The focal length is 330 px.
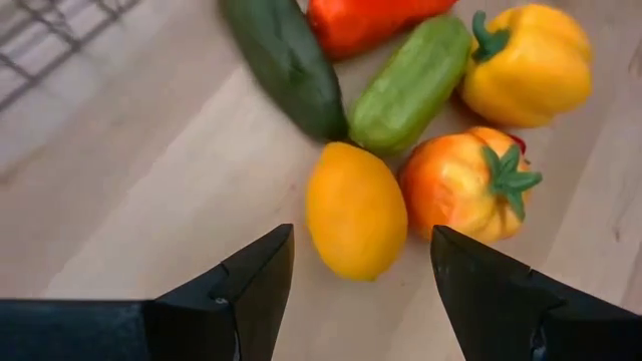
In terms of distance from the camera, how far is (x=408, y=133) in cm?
21.2

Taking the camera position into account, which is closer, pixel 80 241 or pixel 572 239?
pixel 80 241

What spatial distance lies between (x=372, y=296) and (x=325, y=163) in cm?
9.9

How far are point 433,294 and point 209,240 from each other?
14.2 cm

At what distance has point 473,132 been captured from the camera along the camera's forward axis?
21.1 cm

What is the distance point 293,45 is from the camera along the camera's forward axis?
0.195m

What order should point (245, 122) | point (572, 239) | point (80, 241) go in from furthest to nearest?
1. point (572, 239)
2. point (245, 122)
3. point (80, 241)

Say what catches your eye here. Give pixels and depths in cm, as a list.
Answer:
- glossy yellow pepper (527, 62): 21.4 cm
- light green cucumber (410, 82): 20.1 cm
- orange-red tomato (463, 194): 19.1 cm
- darker green cucumber (286, 62): 19.7 cm
- smooth oval lemon (356, 210): 17.8 cm

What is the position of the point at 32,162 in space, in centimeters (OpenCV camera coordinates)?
(-15.3, -1.1, 16.8)

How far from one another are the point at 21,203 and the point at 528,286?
0.725ft

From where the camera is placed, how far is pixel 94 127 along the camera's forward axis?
180 mm

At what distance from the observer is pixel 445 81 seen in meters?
0.211

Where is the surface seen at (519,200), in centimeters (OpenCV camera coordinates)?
(11.6, 1.0, 19.2)

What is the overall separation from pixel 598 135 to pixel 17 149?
1.505 feet

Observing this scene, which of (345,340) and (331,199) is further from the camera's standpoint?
(345,340)

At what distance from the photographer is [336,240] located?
17.8 cm

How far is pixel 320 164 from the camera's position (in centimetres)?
19.4

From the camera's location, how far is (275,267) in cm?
8.6
